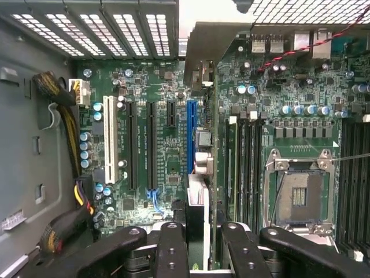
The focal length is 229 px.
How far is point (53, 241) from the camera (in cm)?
17.0
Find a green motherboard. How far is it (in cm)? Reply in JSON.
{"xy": [156, 87], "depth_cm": 23.2}
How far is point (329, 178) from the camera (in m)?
0.24
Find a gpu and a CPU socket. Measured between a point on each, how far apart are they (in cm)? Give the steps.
Gpu: at (198, 200), depth ≈ 12.1 cm
CPU socket: at (300, 194), depth ≈ 24.2 cm
Gap in the image plane ≈ 12.0 cm
Depth gap = 24.2 - 12.1 = 12.1 cm
Distance = √(gap in the image plane² + depth gap²) = √(12.0² + 12.1²) = 17.0 cm
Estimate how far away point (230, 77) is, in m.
0.23
